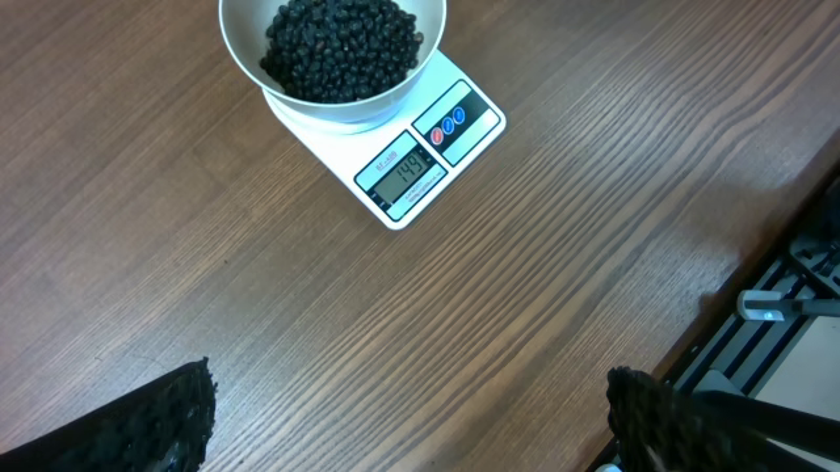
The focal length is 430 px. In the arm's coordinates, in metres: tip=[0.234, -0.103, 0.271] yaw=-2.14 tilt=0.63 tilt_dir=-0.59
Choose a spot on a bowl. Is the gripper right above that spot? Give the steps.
Bowl: pixel (250, 24)
Where the gripper would land: (413, 331)
Error right in the image: about -0.136 m
Error up in the image: about 0.246 m
Image right, in the arm's axes = (cos(yaw), sin(yaw)) = (cos(-2.14), sin(-2.14)) = (-0.539, -0.842)
Image up, in the arm's axes = (-sin(yaw), cos(yaw)) = (0.842, -0.539)
Move = error right * image right + error up * image up = -0.136 * (-0.539, -0.842) + 0.246 * (0.842, -0.539) = (0.280, -0.018) m
New position = tip + move = (0.234, -0.103) + (0.280, -0.018) = (0.514, -0.121) m
Length of the move = sqrt(0.280^2 + (-0.018)^2) = 0.281 m
Lined up (within 0.02 m)? 0.281 >= 0.02, so no
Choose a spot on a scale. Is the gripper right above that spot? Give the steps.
Scale: pixel (398, 155)
Where the gripper would land: (413, 331)
Error right in the image: about -0.015 m
Error up in the image: about 0.154 m
Image right, in the arm's axes = (cos(yaw), sin(yaw)) = (cos(-2.14), sin(-2.14)) = (-0.539, -0.842)
Image up, in the arm's axes = (-sin(yaw), cos(yaw)) = (0.842, -0.539)
Move = error right * image right + error up * image up = -0.015 * (-0.539, -0.842) + 0.154 * (0.842, -0.539) = (0.138, -0.070) m
New position = tip + move = (0.234, -0.103) + (0.138, -0.070) = (0.372, -0.173) m
Length of the move = sqrt(0.138^2 + (-0.070)^2) = 0.155 m
Lined up (within 0.02 m)? 0.155 >= 0.02, so no
